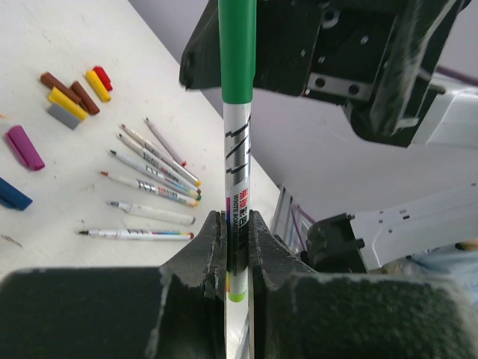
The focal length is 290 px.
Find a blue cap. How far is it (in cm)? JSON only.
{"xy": [12, 198], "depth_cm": 21.9}
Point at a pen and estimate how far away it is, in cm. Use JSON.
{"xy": [135, 183], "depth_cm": 32.9}
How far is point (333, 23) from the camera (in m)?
0.165
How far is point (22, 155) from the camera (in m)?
0.247
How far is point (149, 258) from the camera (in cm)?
29.7
